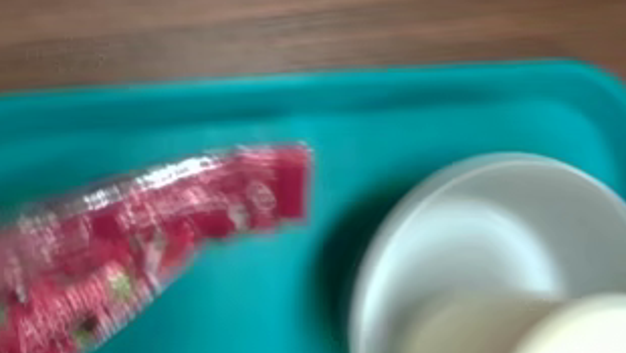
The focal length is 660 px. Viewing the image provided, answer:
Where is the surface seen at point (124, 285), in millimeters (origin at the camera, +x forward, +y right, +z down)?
(222, -65, 38)

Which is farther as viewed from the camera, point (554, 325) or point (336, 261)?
point (336, 261)

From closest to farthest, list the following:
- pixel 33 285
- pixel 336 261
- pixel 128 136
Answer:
pixel 33 285
pixel 128 136
pixel 336 261

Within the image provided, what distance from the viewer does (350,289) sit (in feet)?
0.840

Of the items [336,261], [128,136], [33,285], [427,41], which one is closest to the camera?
[33,285]

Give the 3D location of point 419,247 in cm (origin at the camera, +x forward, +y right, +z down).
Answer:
(25.6, 4.0, 2.7)

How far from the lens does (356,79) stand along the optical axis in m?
0.249

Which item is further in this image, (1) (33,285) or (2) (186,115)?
(2) (186,115)

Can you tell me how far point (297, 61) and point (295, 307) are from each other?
9.6 centimetres

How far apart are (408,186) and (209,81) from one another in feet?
0.296

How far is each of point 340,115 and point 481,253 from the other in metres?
0.078

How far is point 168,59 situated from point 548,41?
16.3cm

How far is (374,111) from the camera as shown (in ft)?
0.862

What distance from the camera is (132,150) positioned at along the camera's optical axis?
9.25 inches

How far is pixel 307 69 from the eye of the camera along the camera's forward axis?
26.0 cm

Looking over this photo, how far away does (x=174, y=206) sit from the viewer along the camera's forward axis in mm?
212

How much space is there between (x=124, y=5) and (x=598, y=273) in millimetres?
203

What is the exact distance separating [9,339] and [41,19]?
0.374 ft

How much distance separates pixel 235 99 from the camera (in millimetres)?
238

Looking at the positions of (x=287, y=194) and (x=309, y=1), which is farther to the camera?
(x=309, y=1)

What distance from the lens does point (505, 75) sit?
26.7cm

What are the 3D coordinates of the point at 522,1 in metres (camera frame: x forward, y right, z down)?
(0.290, 0.089, -0.075)

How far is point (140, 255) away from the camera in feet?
0.715
